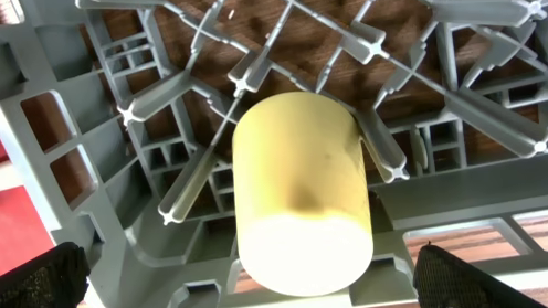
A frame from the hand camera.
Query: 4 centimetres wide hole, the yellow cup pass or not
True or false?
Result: False.
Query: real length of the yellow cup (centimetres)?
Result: Estimated 9.5 centimetres.
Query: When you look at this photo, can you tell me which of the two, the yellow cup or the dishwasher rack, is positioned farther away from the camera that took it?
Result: Looks like the dishwasher rack.
